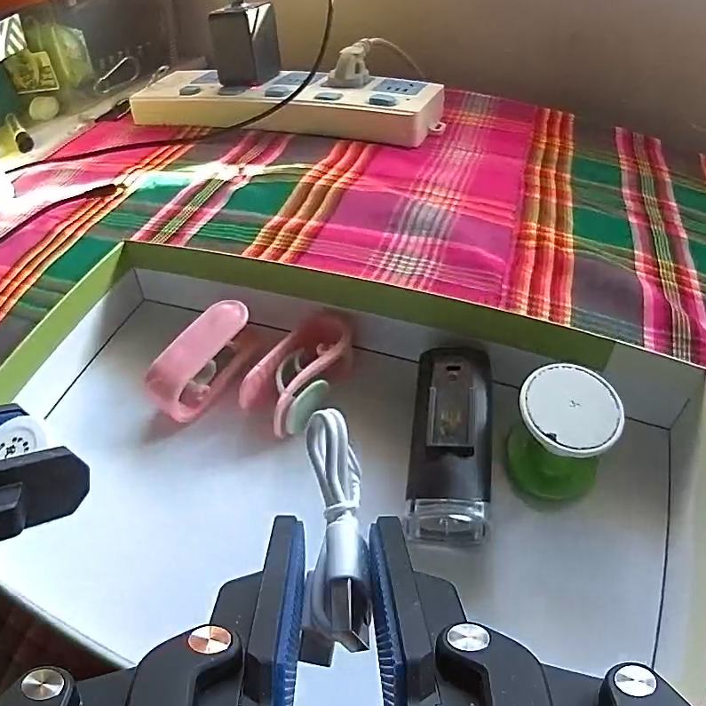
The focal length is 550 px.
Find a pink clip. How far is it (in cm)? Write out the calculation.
Position in the image: (188, 375)
Endpoints: (158, 406), (248, 316)
Size in the image = sqrt((248 - 158)**2 + (406 - 316)**2) = 127 px
Physical size ~ 4.5 cm
Depth = focal length * physical size / size in the image = 550 * 4.5 / 127 = 19.5 cm
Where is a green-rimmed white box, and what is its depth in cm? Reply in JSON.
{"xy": [607, 579], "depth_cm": 14.8}
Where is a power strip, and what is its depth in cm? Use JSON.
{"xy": [395, 110], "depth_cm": 32.3}
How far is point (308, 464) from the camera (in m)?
0.18
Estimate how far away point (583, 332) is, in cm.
16.8
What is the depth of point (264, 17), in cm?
34.1
